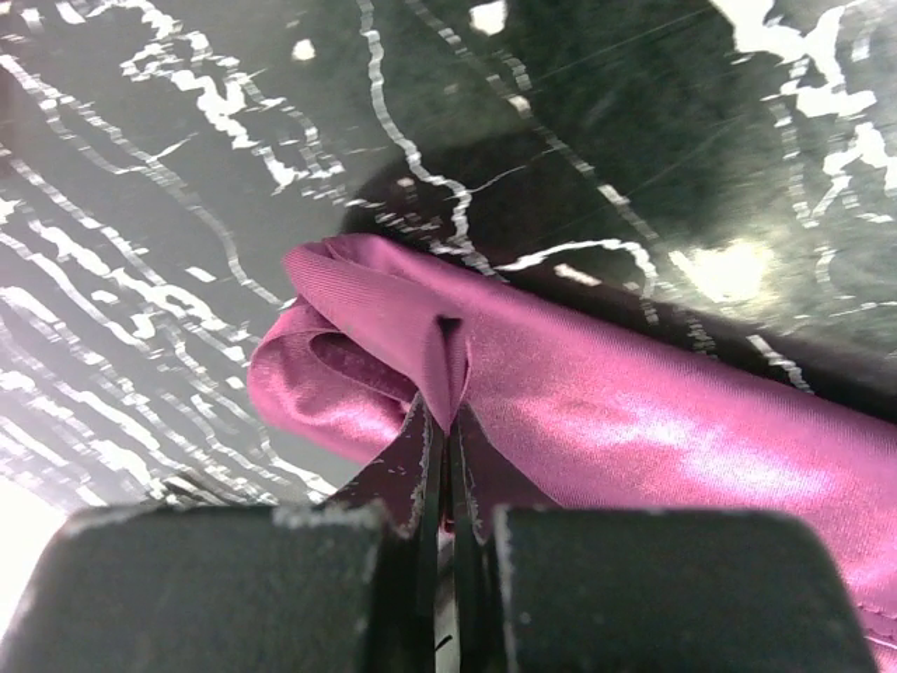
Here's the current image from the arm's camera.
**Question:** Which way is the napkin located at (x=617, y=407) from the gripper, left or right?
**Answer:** Right

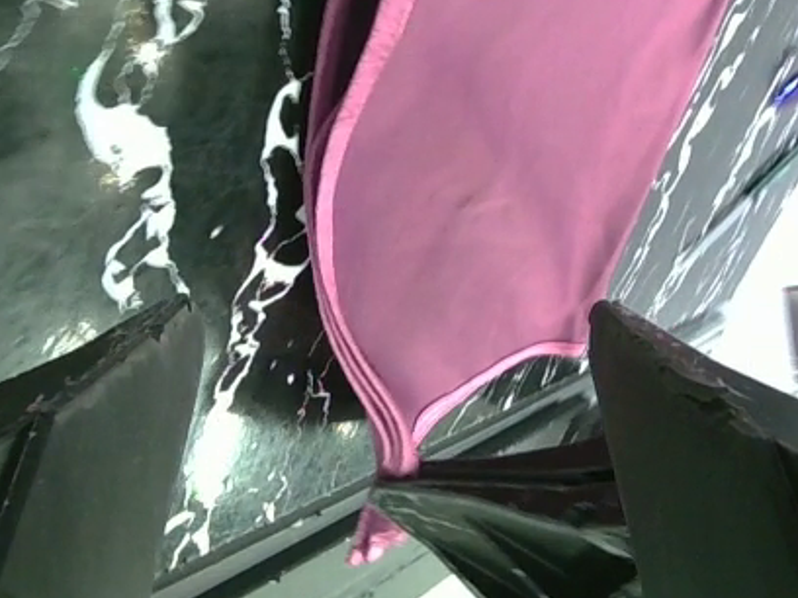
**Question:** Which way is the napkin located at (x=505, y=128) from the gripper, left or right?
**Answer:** Right

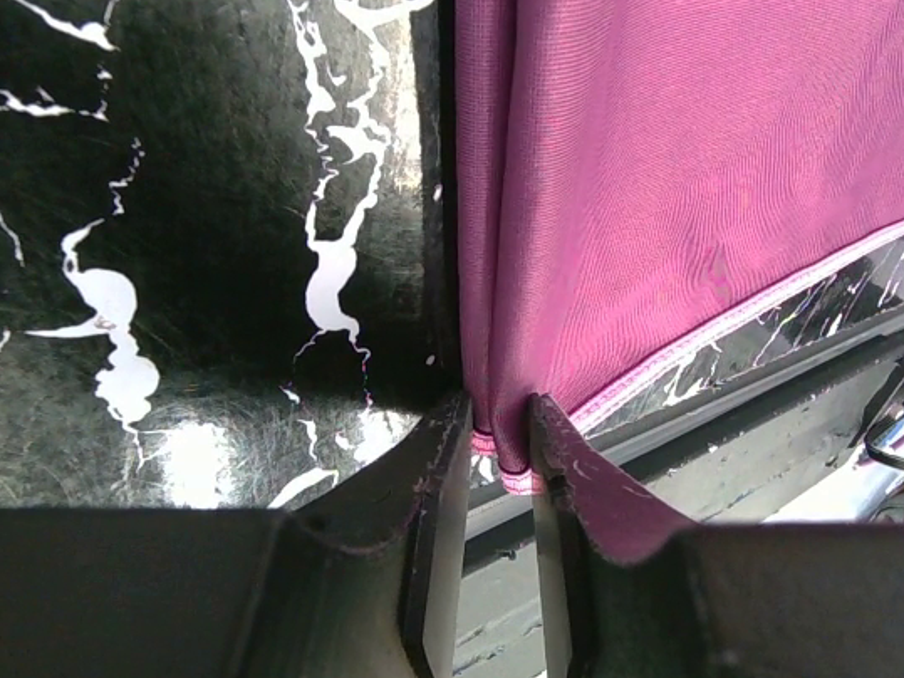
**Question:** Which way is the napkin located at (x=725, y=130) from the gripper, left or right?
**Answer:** Right

